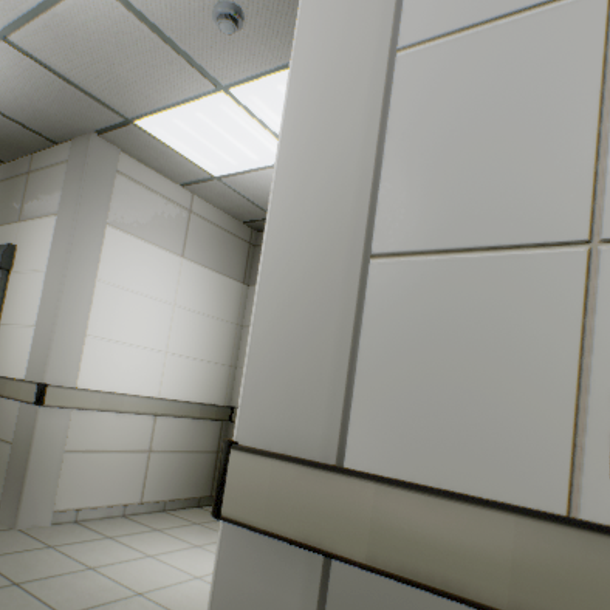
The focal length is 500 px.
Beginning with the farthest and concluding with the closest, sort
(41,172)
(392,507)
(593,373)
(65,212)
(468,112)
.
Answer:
(41,172)
(65,212)
(468,112)
(392,507)
(593,373)

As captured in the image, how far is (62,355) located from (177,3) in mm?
2679

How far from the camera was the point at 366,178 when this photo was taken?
3.80 feet

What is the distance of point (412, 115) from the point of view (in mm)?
1170

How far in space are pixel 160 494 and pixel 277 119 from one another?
3.66 metres

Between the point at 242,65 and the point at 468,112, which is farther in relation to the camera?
the point at 242,65

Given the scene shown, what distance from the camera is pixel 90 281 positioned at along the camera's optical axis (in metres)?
4.20

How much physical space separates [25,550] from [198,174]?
3458 mm

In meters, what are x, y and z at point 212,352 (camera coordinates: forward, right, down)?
(5.48, -1.04, 0.55)

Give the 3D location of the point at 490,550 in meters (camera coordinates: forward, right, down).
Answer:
(0.81, 0.31, 0.41)

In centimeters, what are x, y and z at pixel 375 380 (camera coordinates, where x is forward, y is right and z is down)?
(105, 15, 16)

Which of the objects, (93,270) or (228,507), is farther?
(93,270)

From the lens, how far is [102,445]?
4.28 meters

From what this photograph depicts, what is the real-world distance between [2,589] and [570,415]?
311cm

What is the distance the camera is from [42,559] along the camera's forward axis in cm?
309

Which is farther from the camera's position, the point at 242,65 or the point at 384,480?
the point at 242,65

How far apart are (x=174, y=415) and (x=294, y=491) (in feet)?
13.7

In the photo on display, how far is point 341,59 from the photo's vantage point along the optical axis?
1288mm

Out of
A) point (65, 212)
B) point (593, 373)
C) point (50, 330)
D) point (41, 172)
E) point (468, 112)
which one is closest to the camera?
point (593, 373)

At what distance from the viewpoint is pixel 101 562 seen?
3.20 m

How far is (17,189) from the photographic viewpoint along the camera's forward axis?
4858mm

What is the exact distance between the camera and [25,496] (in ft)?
12.0

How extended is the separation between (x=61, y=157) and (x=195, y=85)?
1806 mm
